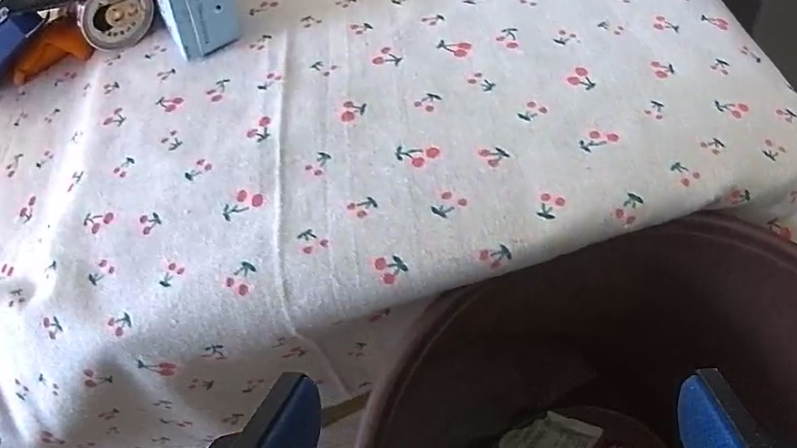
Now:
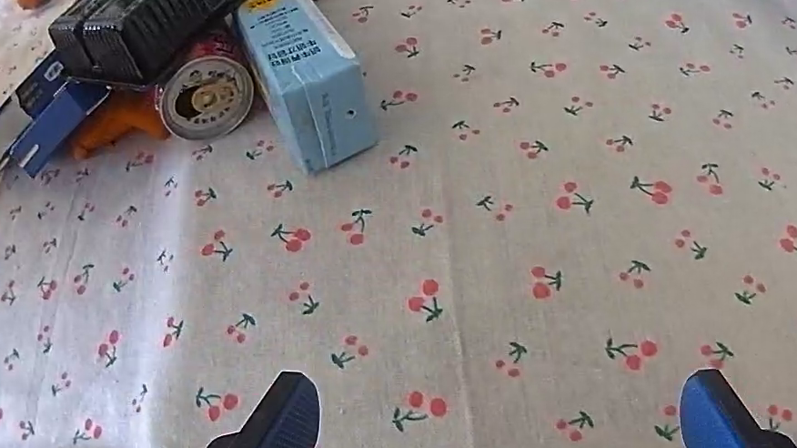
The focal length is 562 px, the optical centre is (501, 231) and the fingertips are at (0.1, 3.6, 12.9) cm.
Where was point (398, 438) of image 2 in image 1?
[225, 225]
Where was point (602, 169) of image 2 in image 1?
[415, 38]
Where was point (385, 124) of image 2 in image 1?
[250, 23]
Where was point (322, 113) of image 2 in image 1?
[195, 6]
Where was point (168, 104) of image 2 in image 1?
[87, 19]
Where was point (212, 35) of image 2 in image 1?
out of view
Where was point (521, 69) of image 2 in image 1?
out of view
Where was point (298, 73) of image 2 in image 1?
out of view
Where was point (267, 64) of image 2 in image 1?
out of view
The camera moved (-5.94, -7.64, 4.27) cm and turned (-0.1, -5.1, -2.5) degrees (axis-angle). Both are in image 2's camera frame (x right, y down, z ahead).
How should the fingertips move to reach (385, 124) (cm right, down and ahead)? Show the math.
Match in image 1: (250, 23)
Lens distortion: too large to triangulate
Estimated depth: about 25.6 cm
Right of the camera: about -5.4 cm
Down from the camera: about -5.0 cm
From the fingertips = (right, down, depth) - fingertips = (-5.4, -5.0, 25.6) - (0.1, 3.6, 12.9) = (-5.5, -8.6, 12.7) cm
Is that point where the fingertips would close? no
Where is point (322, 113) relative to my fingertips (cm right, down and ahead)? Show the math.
Match in image 1: (195, 6)
Lens distortion: too large to triangulate
Estimated depth: about 21.4 cm
Right of the camera: about -7.2 cm
Down from the camera: about -4.7 cm
From the fingertips = (right, down, depth) - fingertips = (-7.2, -4.7, 21.4) - (0.1, 3.6, 12.9) = (-7.3, -8.3, 8.5) cm
Is that point where the fingertips would close? no
